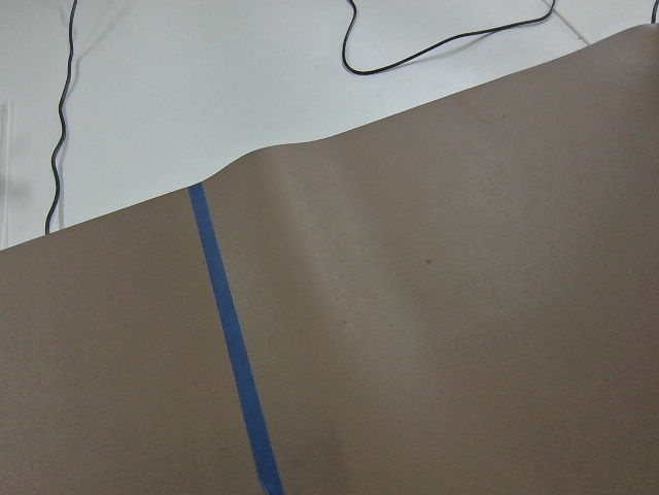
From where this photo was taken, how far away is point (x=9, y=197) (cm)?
The camera is 48.7 cm from point (x=9, y=197).
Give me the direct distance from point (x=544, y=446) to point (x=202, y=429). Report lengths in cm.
Best guess: 16.9 cm.
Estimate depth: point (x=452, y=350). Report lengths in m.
Looks like 0.254 m.
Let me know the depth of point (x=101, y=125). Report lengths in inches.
It's about 20.7 in away.
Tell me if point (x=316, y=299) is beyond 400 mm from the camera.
No
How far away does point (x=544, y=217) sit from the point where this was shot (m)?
Looks like 0.287 m.
